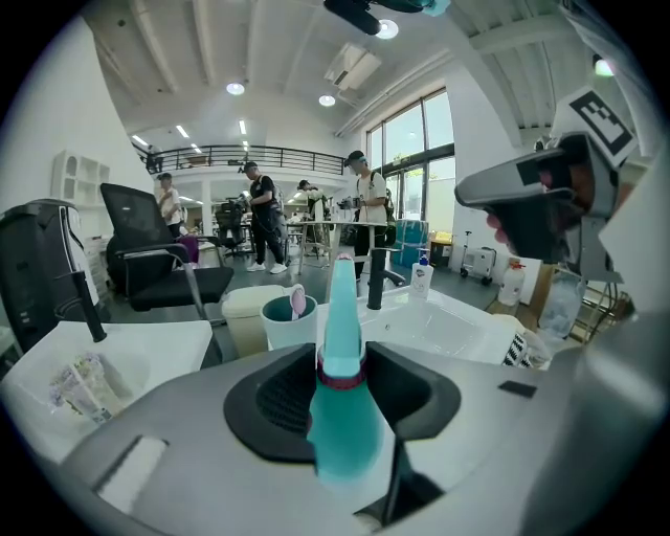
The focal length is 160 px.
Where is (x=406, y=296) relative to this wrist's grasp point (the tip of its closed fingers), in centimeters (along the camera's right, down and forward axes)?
(23.9, 5.4, 41.4)

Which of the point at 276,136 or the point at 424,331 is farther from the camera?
the point at 276,136

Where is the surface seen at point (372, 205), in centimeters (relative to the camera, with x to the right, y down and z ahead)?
(36.3, -61.7, 152.7)

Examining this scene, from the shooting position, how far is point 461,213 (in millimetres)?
2456

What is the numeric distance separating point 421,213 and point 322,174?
3729 mm

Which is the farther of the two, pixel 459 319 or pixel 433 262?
pixel 433 262

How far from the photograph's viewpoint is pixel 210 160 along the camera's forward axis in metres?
3.829

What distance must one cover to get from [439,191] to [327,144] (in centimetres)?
452.5

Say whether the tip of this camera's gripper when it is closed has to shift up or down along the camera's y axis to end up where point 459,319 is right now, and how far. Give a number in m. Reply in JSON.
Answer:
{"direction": "down", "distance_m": 0.098}

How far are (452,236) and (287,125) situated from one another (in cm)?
620.9

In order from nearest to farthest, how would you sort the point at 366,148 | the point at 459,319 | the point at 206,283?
the point at 459,319 < the point at 206,283 < the point at 366,148

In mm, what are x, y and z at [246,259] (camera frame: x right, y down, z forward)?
(-1826, -146, 2958)

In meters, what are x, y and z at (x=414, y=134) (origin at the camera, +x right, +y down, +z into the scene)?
(2.027, -3.451, 3.171)

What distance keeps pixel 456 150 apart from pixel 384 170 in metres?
2.298

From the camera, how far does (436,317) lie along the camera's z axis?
422 millimetres

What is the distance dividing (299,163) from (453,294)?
19.156 feet

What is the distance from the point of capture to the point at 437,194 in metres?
3.101

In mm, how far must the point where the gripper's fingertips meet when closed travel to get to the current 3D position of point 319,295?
1494

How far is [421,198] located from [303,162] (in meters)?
4.227

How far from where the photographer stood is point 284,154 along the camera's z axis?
4727 mm

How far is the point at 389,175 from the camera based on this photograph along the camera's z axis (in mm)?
4162

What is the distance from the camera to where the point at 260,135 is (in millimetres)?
4447

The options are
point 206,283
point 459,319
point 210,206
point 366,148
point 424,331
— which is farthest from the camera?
point 366,148

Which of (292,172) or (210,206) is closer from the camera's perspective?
(210,206)

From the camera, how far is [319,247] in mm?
2008

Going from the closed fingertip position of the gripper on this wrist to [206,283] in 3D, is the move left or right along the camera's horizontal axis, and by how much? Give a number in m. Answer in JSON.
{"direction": "left", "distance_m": 0.630}

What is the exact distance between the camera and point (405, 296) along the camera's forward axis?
52.3cm
